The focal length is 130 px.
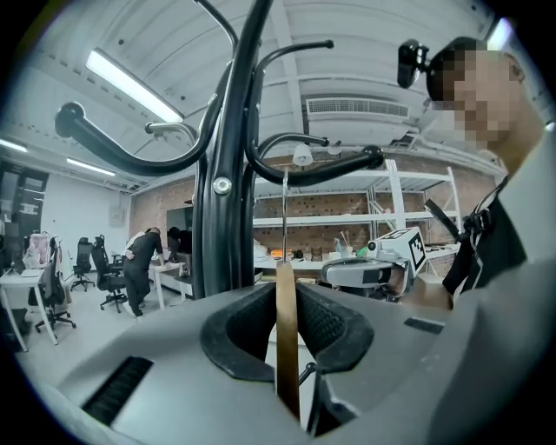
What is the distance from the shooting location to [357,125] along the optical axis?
4.172ft

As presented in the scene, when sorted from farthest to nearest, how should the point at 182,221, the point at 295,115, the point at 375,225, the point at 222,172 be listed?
the point at 182,221 > the point at 375,225 > the point at 295,115 > the point at 222,172

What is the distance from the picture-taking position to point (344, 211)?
1.736 meters

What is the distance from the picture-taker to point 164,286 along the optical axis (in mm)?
2324

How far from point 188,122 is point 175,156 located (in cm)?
111.8

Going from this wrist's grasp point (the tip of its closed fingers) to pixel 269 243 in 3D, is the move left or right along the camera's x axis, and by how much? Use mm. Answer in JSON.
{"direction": "left", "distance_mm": 160}

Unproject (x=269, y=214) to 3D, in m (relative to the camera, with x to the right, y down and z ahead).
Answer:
(-0.152, -0.095, 1.928)

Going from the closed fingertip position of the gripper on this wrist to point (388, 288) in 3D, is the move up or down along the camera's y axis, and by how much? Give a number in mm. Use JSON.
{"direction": "down", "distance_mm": 64}

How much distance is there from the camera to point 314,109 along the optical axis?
1.166 meters

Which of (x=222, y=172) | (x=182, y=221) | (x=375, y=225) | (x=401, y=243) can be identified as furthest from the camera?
(x=182, y=221)

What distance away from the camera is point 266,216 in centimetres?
193.3

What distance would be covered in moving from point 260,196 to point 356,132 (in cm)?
164.2

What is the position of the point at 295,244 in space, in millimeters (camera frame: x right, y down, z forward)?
(224, 343, 1841)

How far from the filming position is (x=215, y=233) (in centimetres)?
9.7

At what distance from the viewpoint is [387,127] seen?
1173mm

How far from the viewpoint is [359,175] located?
115.4cm

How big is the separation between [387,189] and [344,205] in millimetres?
699

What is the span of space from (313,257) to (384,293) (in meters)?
1.048

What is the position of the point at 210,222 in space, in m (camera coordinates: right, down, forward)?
(-0.055, 0.002, 0.097)

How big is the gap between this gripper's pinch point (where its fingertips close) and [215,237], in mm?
73

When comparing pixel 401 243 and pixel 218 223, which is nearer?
pixel 218 223

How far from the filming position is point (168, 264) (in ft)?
5.997

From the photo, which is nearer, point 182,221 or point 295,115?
point 295,115

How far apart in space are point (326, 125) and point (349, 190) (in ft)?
2.995

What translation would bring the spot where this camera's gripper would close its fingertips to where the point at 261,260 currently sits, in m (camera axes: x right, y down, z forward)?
(-0.199, 0.366, 1.235)

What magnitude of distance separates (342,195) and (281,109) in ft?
4.767
